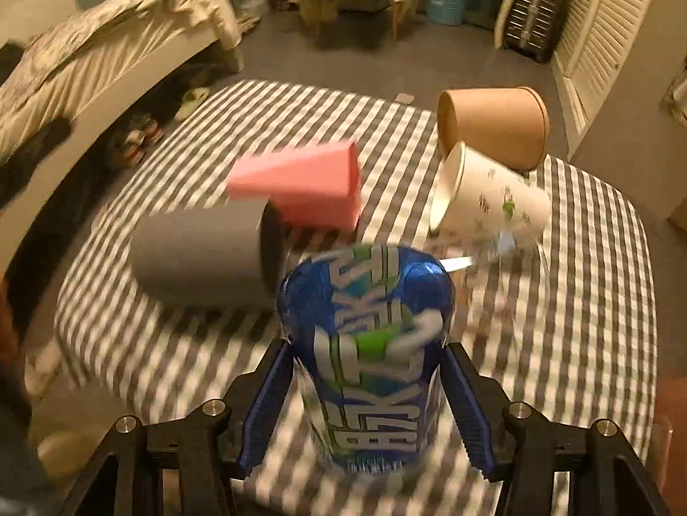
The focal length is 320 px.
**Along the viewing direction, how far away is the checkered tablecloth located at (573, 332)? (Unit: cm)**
21 centimetres.

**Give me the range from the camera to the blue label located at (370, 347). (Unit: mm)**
93 millimetres.

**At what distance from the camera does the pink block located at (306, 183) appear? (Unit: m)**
0.21 metres.

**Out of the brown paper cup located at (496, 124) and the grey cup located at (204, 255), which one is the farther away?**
The brown paper cup.

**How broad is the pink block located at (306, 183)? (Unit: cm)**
6 centimetres.

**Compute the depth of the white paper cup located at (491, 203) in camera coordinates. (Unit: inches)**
8 inches.

